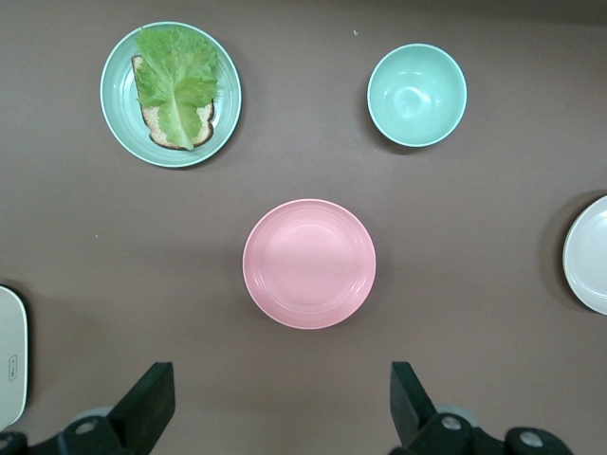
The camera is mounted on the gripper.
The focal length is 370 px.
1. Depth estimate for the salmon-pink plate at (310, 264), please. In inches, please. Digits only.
22
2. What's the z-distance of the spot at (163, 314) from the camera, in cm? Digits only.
58
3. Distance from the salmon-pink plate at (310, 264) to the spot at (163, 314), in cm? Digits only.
25
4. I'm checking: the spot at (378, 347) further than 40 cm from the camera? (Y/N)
Y
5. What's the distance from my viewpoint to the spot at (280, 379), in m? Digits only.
0.59
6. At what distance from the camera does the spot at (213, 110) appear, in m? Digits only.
0.54
